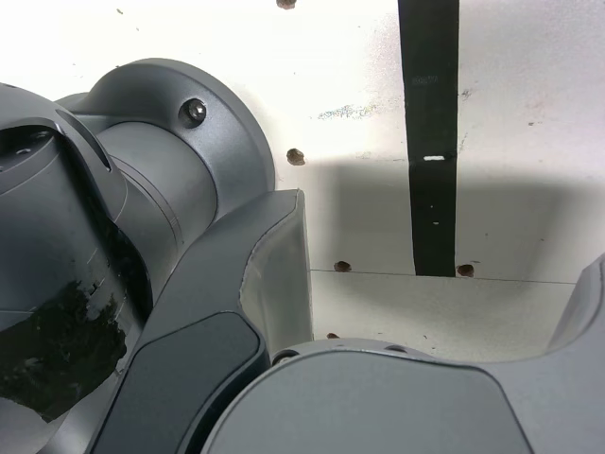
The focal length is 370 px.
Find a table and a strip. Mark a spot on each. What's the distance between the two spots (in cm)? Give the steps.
Table: at (529, 124), depth ≈ 14.0 cm
Strip: at (433, 142), depth ≈ 15.5 cm
Difference in the image plane ≈ 3.2 cm
Depth difference = 15.5 - 14.0 = 1.5 cm
Distance = sqrt(difference in the image plane^2 + depth difference^2) = sqrt(3.2^2 + 1.5^2) = 3.5 cm
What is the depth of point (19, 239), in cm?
9.0
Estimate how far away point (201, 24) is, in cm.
15.3
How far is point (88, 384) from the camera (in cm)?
11.5
